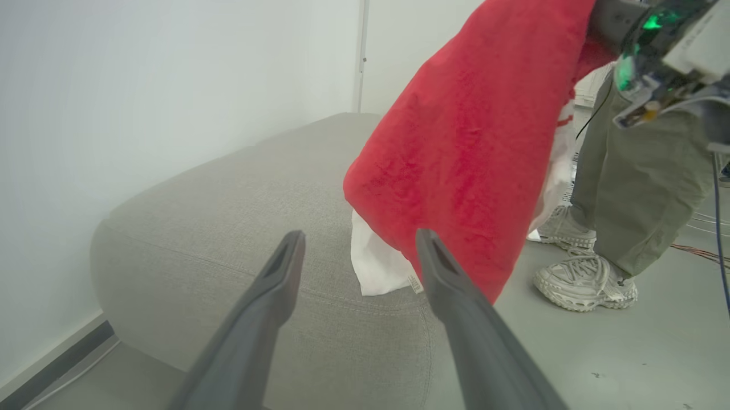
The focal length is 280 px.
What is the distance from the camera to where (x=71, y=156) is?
45.7cm

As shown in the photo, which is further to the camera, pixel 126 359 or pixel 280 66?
pixel 280 66

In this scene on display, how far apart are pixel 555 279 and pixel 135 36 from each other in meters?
1.133

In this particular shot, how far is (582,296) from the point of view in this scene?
737 mm

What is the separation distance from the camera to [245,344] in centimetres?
6.2

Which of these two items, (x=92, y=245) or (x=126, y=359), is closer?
(x=92, y=245)

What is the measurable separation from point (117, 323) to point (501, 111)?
0.590 m

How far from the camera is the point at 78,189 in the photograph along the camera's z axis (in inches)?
18.95

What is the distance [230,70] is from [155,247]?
0.582 m

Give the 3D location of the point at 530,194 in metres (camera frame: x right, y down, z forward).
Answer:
(0.107, -0.014, 0.181)

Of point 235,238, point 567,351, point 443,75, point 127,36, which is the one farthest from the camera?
point 567,351

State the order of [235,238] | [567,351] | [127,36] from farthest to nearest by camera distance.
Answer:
[567,351] → [127,36] → [235,238]

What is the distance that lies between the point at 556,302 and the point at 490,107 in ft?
2.599

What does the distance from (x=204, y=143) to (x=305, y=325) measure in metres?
0.648

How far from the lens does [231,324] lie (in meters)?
0.066

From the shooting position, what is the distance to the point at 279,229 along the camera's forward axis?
0.377m

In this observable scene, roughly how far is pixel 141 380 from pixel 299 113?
98.6 centimetres

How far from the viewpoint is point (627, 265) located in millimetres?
676

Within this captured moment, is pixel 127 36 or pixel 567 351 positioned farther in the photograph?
pixel 567 351

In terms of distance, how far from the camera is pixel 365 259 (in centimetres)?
31.5

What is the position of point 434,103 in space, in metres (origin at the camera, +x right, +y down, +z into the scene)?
(0.049, -0.082, 0.203)

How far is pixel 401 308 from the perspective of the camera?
306 millimetres

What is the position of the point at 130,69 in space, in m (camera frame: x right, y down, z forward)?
(-0.452, -0.282, 0.509)
